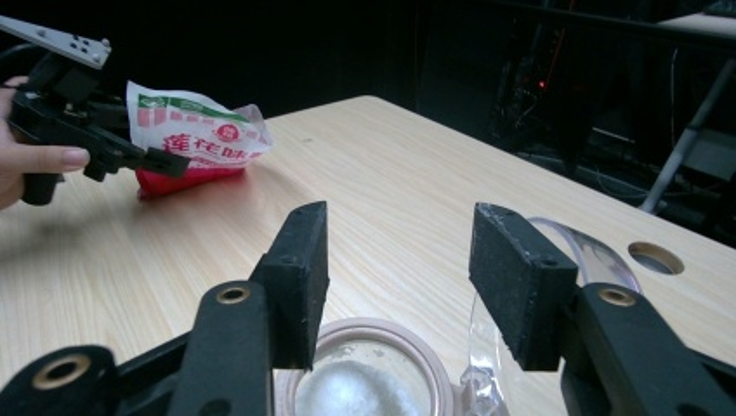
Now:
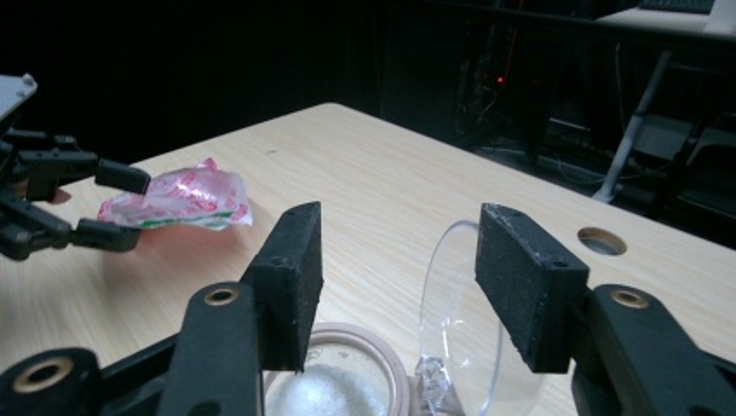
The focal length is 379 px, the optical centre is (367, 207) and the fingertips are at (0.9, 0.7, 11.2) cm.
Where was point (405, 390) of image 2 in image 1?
[448, 399]
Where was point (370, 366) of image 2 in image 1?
[407, 368]
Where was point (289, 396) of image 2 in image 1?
[320, 391]
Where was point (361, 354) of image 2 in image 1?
[399, 354]
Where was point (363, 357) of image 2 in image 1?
[400, 358]
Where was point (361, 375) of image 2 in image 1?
[396, 376]
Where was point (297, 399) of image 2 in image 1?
[329, 396]
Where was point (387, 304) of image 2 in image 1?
[421, 304]
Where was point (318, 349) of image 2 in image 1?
[353, 345]
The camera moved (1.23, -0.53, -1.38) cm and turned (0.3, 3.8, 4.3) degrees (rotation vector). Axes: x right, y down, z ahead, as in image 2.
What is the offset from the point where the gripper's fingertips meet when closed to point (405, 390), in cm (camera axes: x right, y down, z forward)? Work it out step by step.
Same point in image 1: (448, 399)
Lens distortion: small
Corrected for the turn = (448, 399) rotated by (-0.3, -3.8, -4.3) degrees = (436, 393)
Shift in x = 436 - 405 = 31 px
Pixels from centre = 436 - 367 = 69 px
Depth = (focal length · move right - pixels from centre · move ahead) / shift = (379 · 1.23 - 69 · (-1.38)) / 31 = (466.17 - (-95.22)) / 31 = 561.39 / 31 = 18.1 cm
Right of the camera = (x - centre x) · depth / focal length = (405 - 367) · 18.1 / 379 = 1.8 cm
Down from the camera = (y - centre y) · depth / focal length = (390 - 207) · 18.1 / 379 = 8.7 cm
Offset = (right, down, depth) - fingertips = (1.8, 8.7, 18.1) - (0.9, 0.7, 11.2) = (0.9, 8.0, 6.9) cm
Would closing now pinch that exact spot? no
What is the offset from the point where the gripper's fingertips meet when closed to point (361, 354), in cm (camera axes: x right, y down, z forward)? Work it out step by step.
Same point in image 1: (399, 354)
Lens distortion: small
Corrected for the turn = (399, 354) rotated by (-0.3, -3.8, -4.3) degrees = (385, 354)
Shift in x = 385 - 361 = 24 px
Pixels from centre = 385 - 367 = 18 px
Depth = (focal length · move right - pixels from centre · move ahead) / shift = (379 · 1.23 - 18 · (-1.38)) / 24 = (466.17 - (-24.84)) / 24 = 491.01 / 24 = 20.5 cm
Right of the camera = (x - centre x) · depth / focal length = (361 - 367) · 20.5 / 379 = -0.3 cm
Down from the camera = (y - centre y) · depth / focal length = (354 - 207) · 20.5 / 379 = 8.0 cm
Offset = (right, down, depth) - fingertips = (-0.3, 8.0, 20.5) - (0.9, 0.7, 11.2) = (-1.2, 7.3, 9.3) cm
Would closing now pinch that exact spot? no
